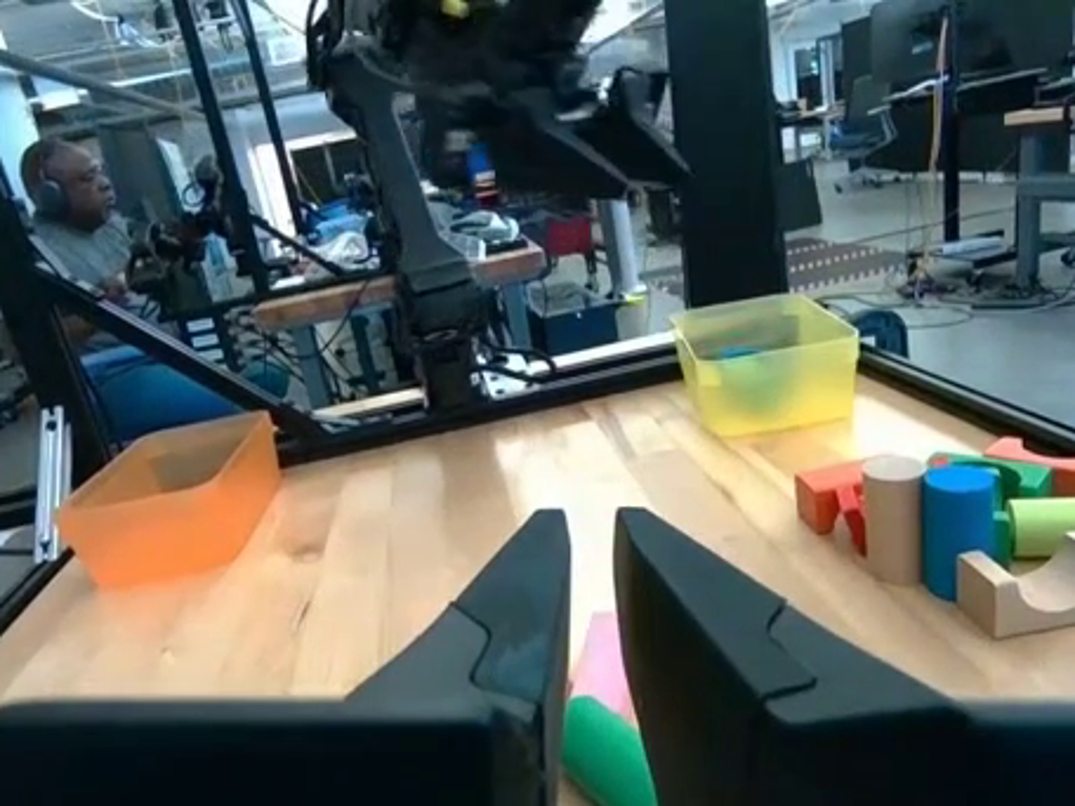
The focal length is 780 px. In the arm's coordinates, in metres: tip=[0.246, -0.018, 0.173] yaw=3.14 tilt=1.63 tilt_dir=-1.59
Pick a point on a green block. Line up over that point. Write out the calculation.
Green block: at (1036, 477)
Going straight down, the gripper lands: below the picture
Offset right in the picture ≈ 0.247 m
Offset up in the picture ≈ 0.281 m
Picture right, in the arm's axes = (cos(yaw), sin(yaw)) = (cos(3.14), sin(3.14)) = (-1.000, 0.002)
Picture up, in the arm's axes = (-sin(yaw), cos(yaw)) = (-0.002, -1.000)
Move = offset right × picture right + offset up × picture up = 0.247 × (-1.000, 0.002) + 0.281 × (-0.002, -1.000) = (-0.248, -0.281) m
Goal = tip + move = (0.246, -0.018) + (-0.248, -0.281) = (-0.002, -0.299) m
Distance to move = √((-0.248)² + (-0.281)²) = 0.375 m
Lined up to begin with (within 0.02 m)? 0.375 ≥ 0.02, so no
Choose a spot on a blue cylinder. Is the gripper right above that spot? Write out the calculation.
Blue cylinder: at (955, 484)
Going straight down, the gripper lands: below the picture
Offset right in the picture ≈ 0.180 m
Offset up in the picture ≈ 0.237 m
Picture right, in the arm's axes = (cos(yaw), sin(yaw)) = (cos(3.14), sin(3.14)) = (-1.000, 0.002)
Picture up, in the arm's axes = (-sin(yaw), cos(yaw)) = (-0.002, -1.000)
Move = offset right × picture right + offset up × picture up = 0.180 × (-1.000, 0.002) + 0.237 × (-0.002, -1.000) = (-0.180, -0.237) m
Goal = tip + move = (0.246, -0.018) + (-0.180, -0.237) = (0.066, -0.255) m
Distance to move = √((-0.180)² + (-0.237)²) = 0.298 m
Lined up (within 0.02 m)? 0.298 ≥ 0.02, so no
